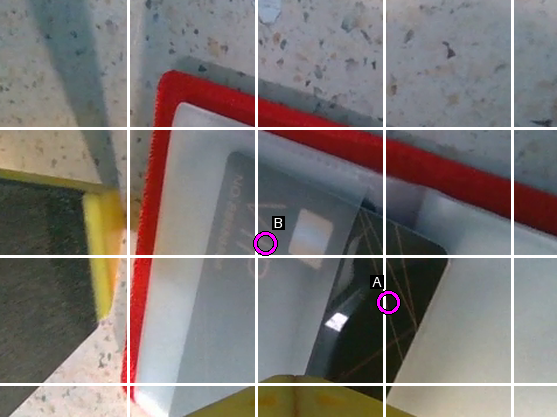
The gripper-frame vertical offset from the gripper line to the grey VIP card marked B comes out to 2 centimeters up.
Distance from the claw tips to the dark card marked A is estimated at 3 centimeters.
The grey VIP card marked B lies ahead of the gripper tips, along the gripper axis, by 3 centimeters.
